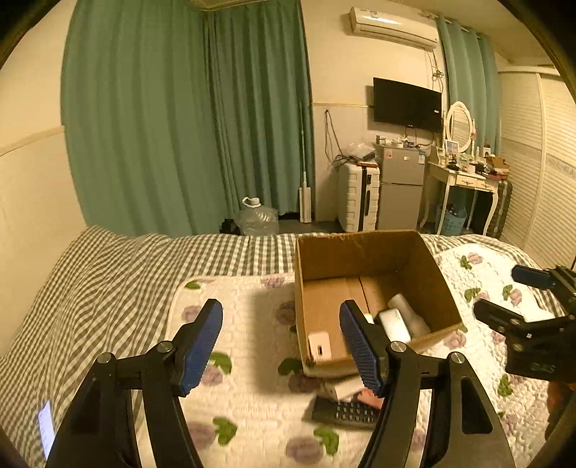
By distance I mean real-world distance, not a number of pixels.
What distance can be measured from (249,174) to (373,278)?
6.474 feet

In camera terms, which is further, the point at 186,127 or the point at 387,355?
the point at 186,127

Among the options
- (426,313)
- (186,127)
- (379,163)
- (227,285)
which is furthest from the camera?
(379,163)

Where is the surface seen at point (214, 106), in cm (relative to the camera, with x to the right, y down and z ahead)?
(-62.3, -133.5, 174.1)

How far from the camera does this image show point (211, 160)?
6.142ft

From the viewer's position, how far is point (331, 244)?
1.126 ft

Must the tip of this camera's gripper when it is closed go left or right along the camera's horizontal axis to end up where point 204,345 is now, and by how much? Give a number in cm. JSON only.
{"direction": "left", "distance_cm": 3.3}

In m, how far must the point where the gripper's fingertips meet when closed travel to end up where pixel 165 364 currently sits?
0.079

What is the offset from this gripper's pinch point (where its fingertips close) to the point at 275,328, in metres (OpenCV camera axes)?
(-0.008, 0.098, 0.212)

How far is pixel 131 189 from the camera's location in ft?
3.095

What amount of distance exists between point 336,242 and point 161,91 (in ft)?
4.724

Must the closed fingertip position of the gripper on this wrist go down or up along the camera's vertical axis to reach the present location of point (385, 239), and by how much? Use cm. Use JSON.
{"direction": "up", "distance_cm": 4.6}

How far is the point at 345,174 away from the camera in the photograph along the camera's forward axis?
167.3cm

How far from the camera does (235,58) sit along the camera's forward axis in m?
1.528

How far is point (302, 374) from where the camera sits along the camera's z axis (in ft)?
0.923

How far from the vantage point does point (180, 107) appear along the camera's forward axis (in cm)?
124.3

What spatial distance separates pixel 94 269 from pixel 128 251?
12.4 centimetres

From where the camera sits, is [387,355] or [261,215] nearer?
[387,355]

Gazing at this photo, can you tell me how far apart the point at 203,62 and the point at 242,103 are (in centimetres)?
60.3

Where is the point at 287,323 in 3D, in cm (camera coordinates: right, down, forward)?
(1.2, 12.7, 34.9)

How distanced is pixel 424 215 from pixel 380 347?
2.356 meters

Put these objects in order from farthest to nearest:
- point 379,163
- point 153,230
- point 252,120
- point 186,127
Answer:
1. point 252,120
2. point 379,163
3. point 186,127
4. point 153,230

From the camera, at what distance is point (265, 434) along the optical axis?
0.203 meters

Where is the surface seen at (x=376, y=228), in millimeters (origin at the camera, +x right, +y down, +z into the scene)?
(842, -154, 1809)

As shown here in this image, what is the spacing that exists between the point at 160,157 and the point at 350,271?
126.8 cm

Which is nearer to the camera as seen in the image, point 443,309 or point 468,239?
point 443,309

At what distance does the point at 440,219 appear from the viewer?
160.8cm
